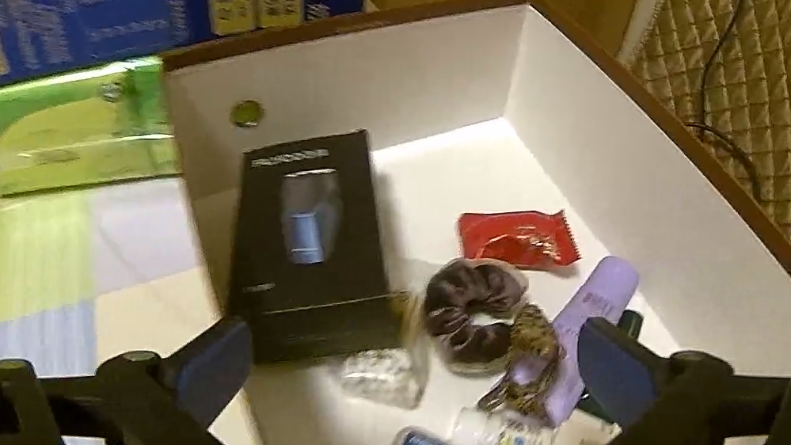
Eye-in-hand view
teleop here, will the black FLYCO shaver box fit between the pads at 20 cm open? Write 1 for yes and 0 for no. 1
